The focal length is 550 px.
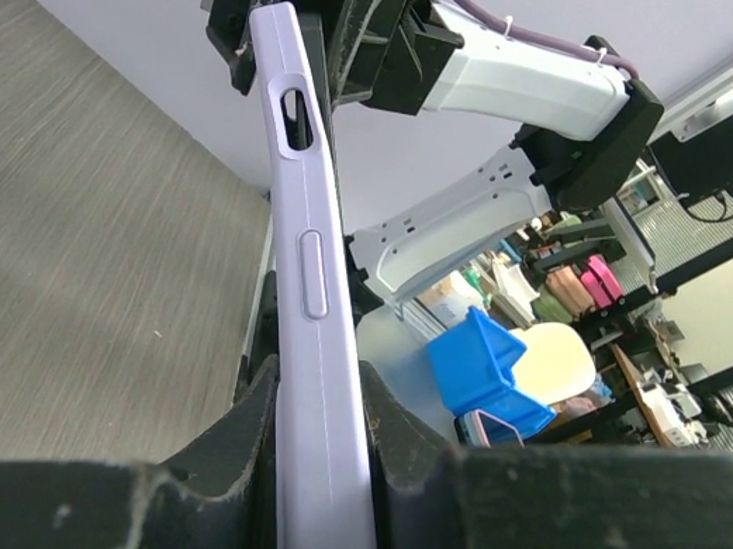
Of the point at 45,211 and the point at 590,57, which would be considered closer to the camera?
the point at 590,57

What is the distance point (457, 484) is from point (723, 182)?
1025 millimetres

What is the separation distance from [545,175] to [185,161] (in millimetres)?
450

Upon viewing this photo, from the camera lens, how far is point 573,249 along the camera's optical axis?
61.01 inches

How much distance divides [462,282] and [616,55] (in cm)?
67.8

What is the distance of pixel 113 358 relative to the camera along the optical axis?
0.451 meters

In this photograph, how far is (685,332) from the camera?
15.559 feet

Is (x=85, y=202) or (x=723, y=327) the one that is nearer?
(x=85, y=202)

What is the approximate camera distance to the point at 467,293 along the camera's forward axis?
111.0cm

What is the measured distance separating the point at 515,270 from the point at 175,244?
1.171 meters

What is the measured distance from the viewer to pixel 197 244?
634 mm

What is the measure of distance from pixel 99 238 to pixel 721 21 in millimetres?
811

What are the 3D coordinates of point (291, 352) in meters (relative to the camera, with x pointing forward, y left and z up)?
(0.083, 0.011, -0.012)

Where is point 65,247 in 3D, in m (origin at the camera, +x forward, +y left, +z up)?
(0.476, 0.267, 0.025)

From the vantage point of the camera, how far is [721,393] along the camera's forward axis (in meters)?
4.109

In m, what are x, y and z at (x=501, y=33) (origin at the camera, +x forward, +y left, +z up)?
(0.401, -0.095, 0.170)

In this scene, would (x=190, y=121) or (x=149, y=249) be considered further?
(x=190, y=121)

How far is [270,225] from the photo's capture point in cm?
80.0

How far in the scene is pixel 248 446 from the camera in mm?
82

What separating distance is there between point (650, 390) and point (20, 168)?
127.91 inches

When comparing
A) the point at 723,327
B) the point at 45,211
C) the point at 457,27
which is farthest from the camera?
the point at 723,327

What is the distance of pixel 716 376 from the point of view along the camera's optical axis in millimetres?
4191

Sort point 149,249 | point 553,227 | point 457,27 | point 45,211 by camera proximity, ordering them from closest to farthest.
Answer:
point 457,27 < point 45,211 < point 149,249 < point 553,227
